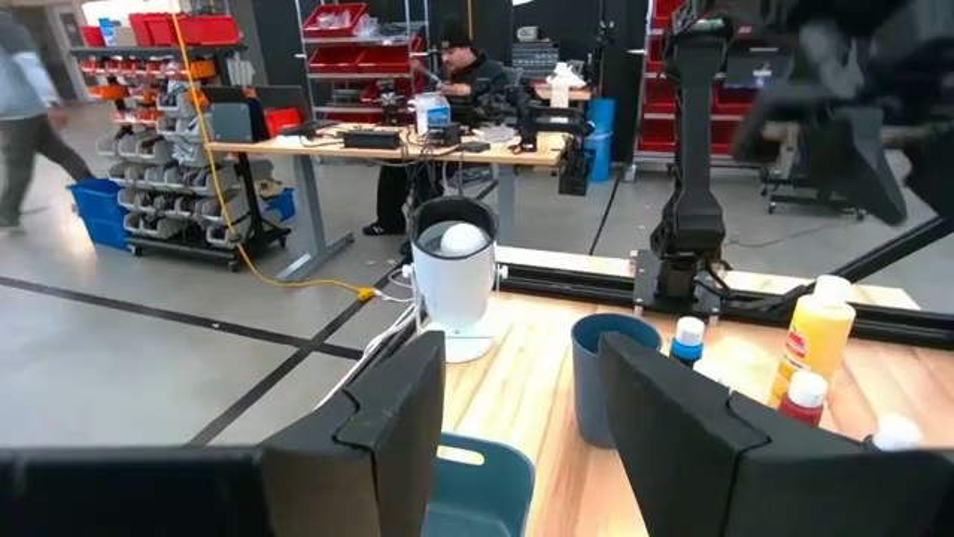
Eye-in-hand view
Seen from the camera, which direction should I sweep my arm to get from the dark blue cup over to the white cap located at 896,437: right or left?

Right

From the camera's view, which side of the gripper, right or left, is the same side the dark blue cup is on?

Right

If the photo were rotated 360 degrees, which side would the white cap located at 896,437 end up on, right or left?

Right

